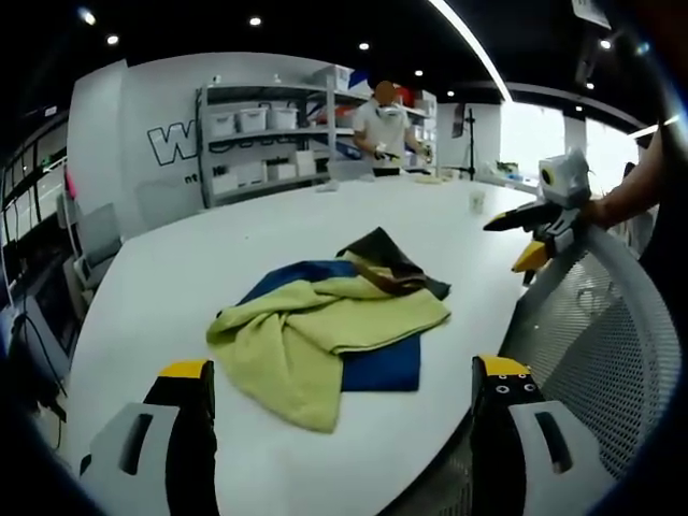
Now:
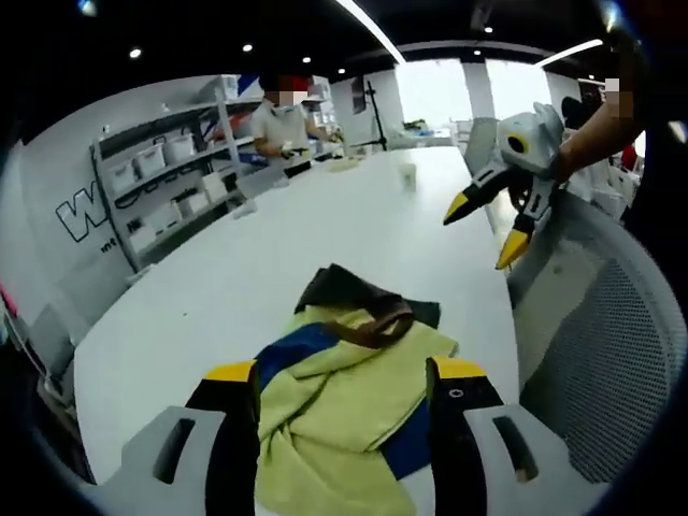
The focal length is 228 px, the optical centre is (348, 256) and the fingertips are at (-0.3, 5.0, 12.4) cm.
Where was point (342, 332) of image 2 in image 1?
[363, 271]
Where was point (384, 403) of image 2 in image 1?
[369, 330]
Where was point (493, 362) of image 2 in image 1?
[478, 339]
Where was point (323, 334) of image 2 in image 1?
[348, 268]
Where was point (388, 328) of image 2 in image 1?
[400, 284]
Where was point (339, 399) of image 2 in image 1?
[336, 314]
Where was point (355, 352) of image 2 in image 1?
[366, 287]
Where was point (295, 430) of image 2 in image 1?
[289, 321]
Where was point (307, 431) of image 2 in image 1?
[299, 323]
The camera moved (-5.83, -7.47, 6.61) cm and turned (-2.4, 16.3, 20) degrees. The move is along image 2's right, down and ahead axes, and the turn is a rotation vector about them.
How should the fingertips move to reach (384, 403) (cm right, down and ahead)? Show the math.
Same point in image 1: (369, 330)
Lens distortion: too large to triangulate
Depth by eye ≈ 19.2 cm
Right of the camera ≈ 3.6 cm
Down from the camera ≈ 14.7 cm
From the fingertips = (right, down, depth) - fingertips = (3.6, 14.7, 19.2) - (-0.3, 5.0, 12.4) = (3.9, 9.7, 6.8) cm
If I closed now, would that point be between the fingertips? no
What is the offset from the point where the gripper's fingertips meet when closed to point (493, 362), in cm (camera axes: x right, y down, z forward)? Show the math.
Same point in image 1: (478, 339)
Lens distortion: too large to triangulate
Depth by eye ≈ 19.8 cm
Right of the camera ≈ 16.4 cm
Down from the camera ≈ 12.0 cm
From the fingertips = (right, down, depth) - fingertips = (16.4, 12.0, 19.8) - (-0.3, 5.0, 12.4) = (16.7, 7.0, 7.4) cm
If I closed now, would that point be between the fingertips? no
